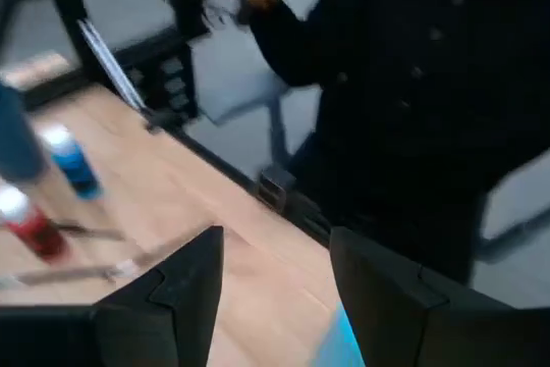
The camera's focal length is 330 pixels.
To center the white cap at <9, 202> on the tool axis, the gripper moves 0.241 m left and 0.066 m down.
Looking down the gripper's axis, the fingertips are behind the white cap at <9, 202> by 0.192 m.
